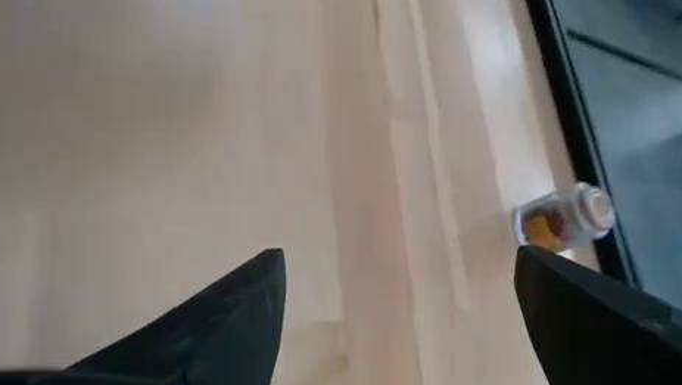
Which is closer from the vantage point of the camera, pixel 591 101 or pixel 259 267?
pixel 259 267

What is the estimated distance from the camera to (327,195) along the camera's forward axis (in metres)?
0.28

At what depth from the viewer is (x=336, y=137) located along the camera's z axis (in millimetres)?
297

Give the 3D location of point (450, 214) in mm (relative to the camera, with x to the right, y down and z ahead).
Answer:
(74, 15, 321)

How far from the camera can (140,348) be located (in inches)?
2.54

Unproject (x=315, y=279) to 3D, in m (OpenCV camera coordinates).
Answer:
(-0.013, 0.046, 0.256)

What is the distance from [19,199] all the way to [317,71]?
0.18 m

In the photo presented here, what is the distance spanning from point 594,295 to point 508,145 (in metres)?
0.32

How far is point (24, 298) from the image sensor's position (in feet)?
0.63

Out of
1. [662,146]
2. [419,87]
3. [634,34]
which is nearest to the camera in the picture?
[419,87]

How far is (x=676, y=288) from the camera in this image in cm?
202.0

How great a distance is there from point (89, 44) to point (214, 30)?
6.9cm

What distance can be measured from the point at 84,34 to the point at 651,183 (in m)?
2.60

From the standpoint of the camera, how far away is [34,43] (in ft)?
0.75

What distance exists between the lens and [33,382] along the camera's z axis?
0.04 m

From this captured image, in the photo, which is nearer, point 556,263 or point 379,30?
point 556,263

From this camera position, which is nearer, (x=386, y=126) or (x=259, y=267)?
(x=259, y=267)

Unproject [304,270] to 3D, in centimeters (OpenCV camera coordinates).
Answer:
(-1.9, 4.1, 25.5)

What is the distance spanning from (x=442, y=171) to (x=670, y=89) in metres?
3.18

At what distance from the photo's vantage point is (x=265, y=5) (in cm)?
30.9

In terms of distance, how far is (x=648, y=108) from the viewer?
255.5 centimetres

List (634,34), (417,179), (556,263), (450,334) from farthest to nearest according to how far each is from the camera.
(634,34) → (417,179) → (450,334) → (556,263)

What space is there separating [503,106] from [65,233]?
328 millimetres
